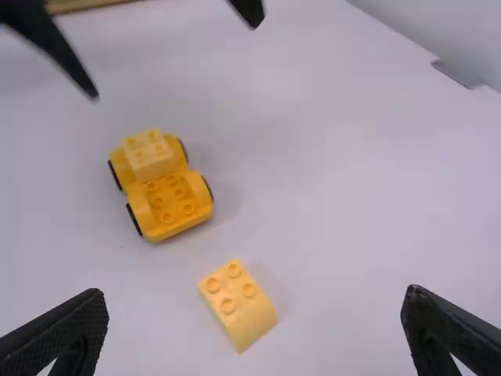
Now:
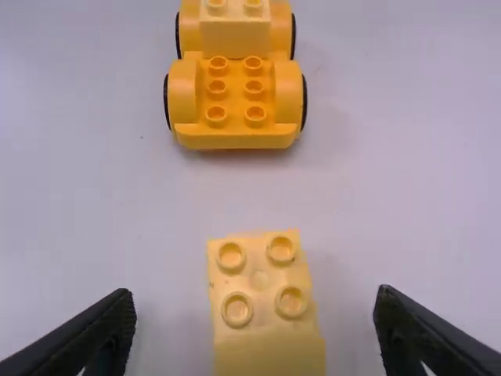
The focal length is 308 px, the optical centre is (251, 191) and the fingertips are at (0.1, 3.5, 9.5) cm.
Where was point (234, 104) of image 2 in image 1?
[173, 208]
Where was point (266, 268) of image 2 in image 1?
[230, 281]
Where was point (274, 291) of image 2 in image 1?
[239, 289]
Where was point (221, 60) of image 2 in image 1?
[152, 184]
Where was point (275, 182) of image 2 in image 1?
[212, 239]
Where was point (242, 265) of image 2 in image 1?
[219, 286]
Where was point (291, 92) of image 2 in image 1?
[201, 189]
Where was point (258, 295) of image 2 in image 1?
[233, 294]
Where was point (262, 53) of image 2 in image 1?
[173, 170]
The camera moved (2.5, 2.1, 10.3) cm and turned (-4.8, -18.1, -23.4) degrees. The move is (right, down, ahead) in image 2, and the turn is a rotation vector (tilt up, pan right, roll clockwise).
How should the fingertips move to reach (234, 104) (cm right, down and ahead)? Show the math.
Match in image 1: (173, 208)
Lens distortion: small
Without the rotation = (173, 208) rotated by (4.8, 18.1, 23.4) degrees = (274, 170)
Shift in y = 170 - 104 = 66 px
Pixels from centre = 170 - 191 = -21 px
Depth = (focal length * move down - pixels from centre * move ahead) / shift = (308 * 2.1 - (-21) * 10.3) / 66 = (646.8 - (-216.3)) / 66 = 863.1 / 66 = 13.1 cm
Right of the camera = (x - centre x) * depth / focal length = (234 - 251) * 13.1 / 308 = -0.7 cm
Down from the camera = (y - centre y) * depth / focal length = (104 - 191) * 13.1 / 308 = -3.7 cm
From the fingertips = (right, down, depth) - fingertips = (-0.7, -3.7, 13.1) - (0.1, 3.5, 9.5) = (-0.8, -7.2, 3.6) cm
Is that point where the fingertips would close? no
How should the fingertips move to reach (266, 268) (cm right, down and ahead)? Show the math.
Match in image 1: (230, 281)
Lens distortion: small
Without the rotation = (230, 281) rotated by (4.8, 18.1, 23.4) degrees = (296, 259)
Shift in x = 296 - 266 = 30 px
Pixels from centre = 296 - 251 = 45 px
Depth = (focal length * move right - pixels from centre * move ahead) / shift = (308 * 2.5 - 45 * 10.3) / 30 = (770 - 463.5) / 30 = 306.5 / 30 = 10.2 cm
Right of the camera = (x - centre x) * depth / focal length = (266 - 251) * 10.2 / 308 = 0.5 cm
Down from the camera = (y - centre y) * depth / focal length = (268 - 191) * 10.2 / 308 = 2.5 cm
From the fingertips = (right, down, depth) - fingertips = (0.5, 2.5, 10.2) - (0.1, 3.5, 9.5) = (0.4, -1.0, 0.7) cm
Is that point where the fingertips would close? maybe
